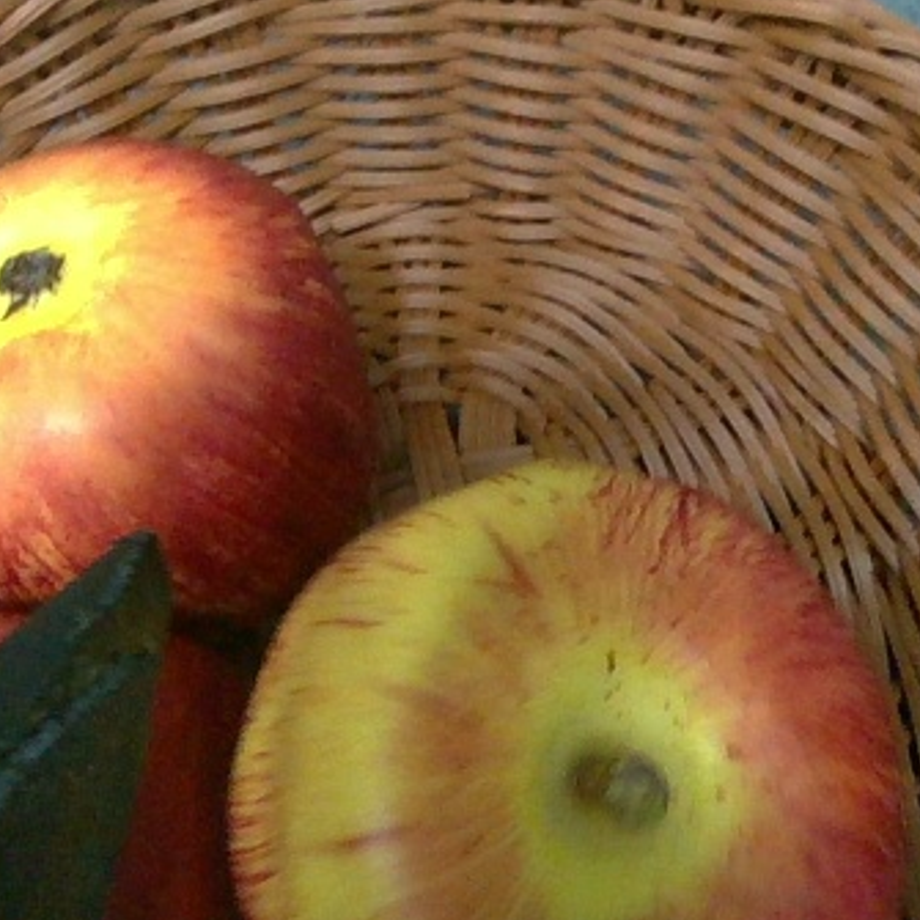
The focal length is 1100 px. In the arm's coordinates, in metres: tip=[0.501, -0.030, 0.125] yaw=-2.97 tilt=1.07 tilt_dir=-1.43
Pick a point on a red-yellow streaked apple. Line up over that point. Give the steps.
Red-yellow streaked apple: at (572, 745)
Going straight down, the gripper lands at: (555, 611)
Offset right in the image ≈ 0.002 m
Offset up in the image ≈ -0.013 m
Image right, in the arm's axes = (cos(yaw), sin(yaw)) = (cos(-2.97), sin(-2.97)) = (-0.985, -0.171)
Image up, in the arm's axes = (-sin(yaw), cos(yaw)) = (0.171, -0.985)
Move = offset right · image right + offset up · image up = 0.002 · (-0.985, -0.171) + (-0.013) · (0.171, -0.985) = (-0.004, 0.012) m
New position = tip + move = (0.501, -0.030) + (-0.004, 0.012) = (0.497, -0.018) m
Distance to move = √((-0.004)² + 0.012²) = 0.013 m
Lined up before the move (within 0.02 m)? 0.013 < 0.02, so yes
